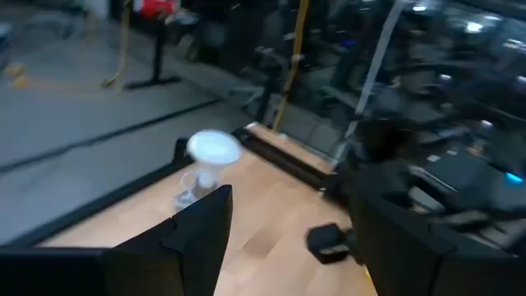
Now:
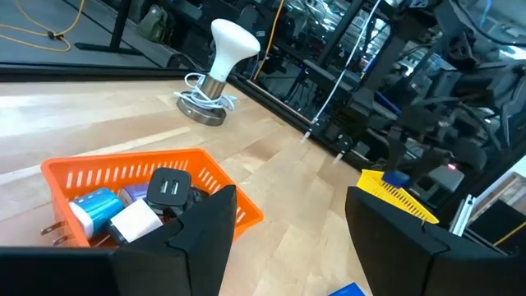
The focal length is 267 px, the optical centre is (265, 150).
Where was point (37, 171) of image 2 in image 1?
out of view
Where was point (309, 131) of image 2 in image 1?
[323, 190]
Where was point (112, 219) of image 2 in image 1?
out of view
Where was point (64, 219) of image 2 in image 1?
out of view
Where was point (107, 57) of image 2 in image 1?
[149, 93]
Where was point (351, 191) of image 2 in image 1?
on the gripper
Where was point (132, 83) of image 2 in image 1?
[134, 198]
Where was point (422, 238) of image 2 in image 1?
on the gripper
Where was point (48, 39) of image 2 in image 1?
[101, 88]
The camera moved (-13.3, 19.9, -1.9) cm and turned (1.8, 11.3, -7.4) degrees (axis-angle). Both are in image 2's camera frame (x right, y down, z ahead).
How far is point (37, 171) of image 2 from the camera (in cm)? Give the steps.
Same point in image 1: out of view, so can't triangulate
Depth ~ 24.6 cm
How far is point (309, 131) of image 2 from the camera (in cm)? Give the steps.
Same point in image 1: (323, 190)
Lens distortion: small
Corrected for the turn = (323, 190) rotated by (-1.8, -11.3, 7.4) degrees = (264, 201)
Disparity in y = 201 - 131 = 70 px
Pixels from centre = 201 - 150 = 51 px
Depth = (focal length * move down - pixels from centre * move ahead) / disparity = (267 * 19.9 - 51 * (-1.9)) / 70 = (5313.3 - (-96.9)) / 70 = 5410.2 / 70 = 77.3 cm
